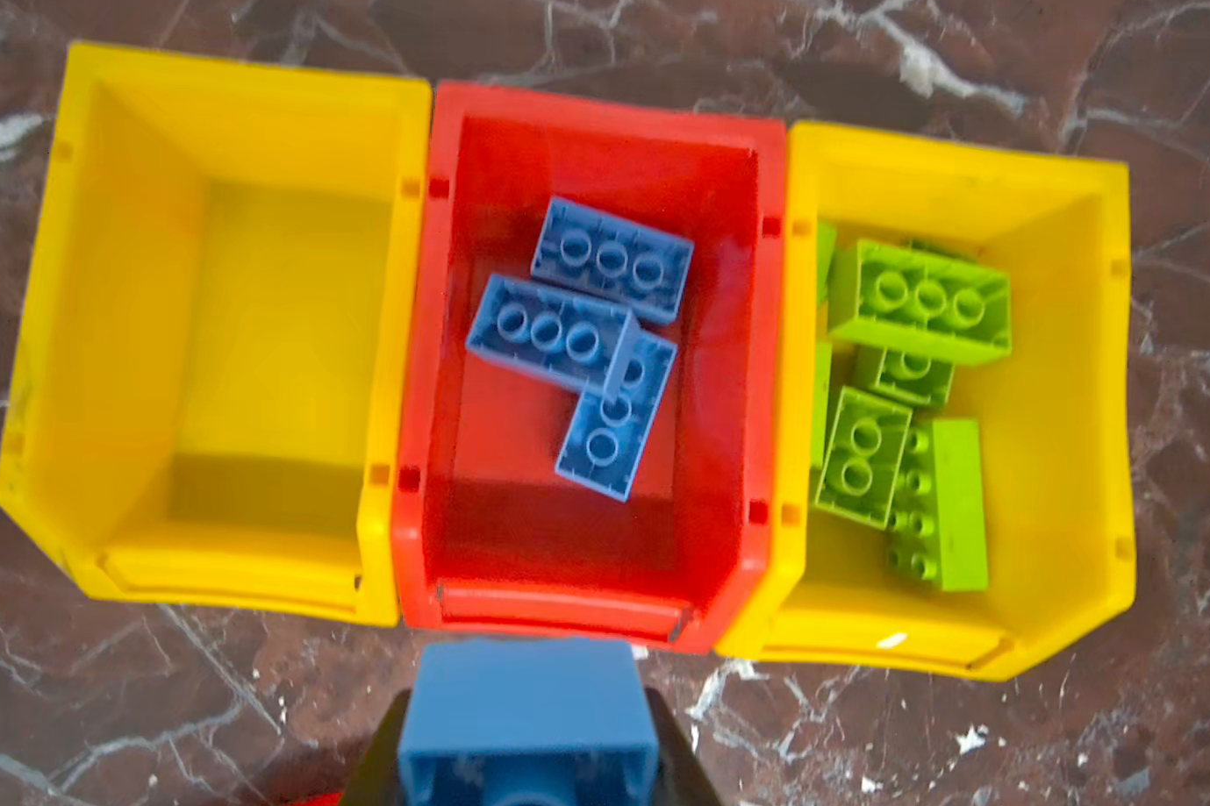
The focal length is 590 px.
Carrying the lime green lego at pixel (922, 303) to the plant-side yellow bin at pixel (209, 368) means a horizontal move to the left in the frame.
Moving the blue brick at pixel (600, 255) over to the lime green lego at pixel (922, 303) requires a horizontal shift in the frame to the right.
